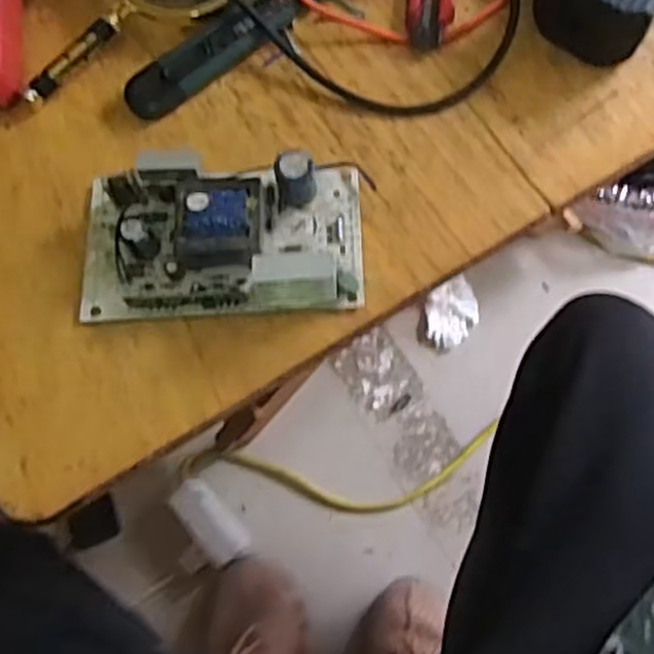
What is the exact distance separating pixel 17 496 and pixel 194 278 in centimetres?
13.4

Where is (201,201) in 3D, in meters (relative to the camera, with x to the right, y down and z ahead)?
(-0.064, -0.067, 0.405)

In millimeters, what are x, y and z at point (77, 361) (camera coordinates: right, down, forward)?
(-127, 15, 426)

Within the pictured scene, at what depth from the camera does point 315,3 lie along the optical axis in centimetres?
47.2

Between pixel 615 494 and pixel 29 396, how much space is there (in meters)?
0.351

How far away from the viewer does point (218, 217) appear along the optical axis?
400 millimetres

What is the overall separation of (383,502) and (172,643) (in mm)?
264

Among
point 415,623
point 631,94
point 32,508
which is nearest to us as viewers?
point 32,508

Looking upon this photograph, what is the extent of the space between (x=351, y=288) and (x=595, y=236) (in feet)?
2.176

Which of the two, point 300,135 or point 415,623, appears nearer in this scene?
point 300,135

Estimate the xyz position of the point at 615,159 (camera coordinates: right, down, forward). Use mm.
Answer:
(177, -103, 448)

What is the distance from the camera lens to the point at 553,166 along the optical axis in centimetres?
44.8

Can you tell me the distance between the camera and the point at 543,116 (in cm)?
45.6

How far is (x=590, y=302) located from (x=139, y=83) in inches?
14.92

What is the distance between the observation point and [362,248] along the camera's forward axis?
0.436 metres

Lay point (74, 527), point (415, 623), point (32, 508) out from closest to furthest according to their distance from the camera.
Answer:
point (32, 508) < point (415, 623) < point (74, 527)

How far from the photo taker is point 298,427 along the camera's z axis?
0.950 meters

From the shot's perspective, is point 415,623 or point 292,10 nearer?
point 292,10

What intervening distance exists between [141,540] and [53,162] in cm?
55.9

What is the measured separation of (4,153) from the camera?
464 millimetres

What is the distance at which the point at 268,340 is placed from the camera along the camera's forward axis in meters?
0.429

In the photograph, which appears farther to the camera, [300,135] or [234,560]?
[234,560]

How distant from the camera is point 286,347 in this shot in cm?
42.8
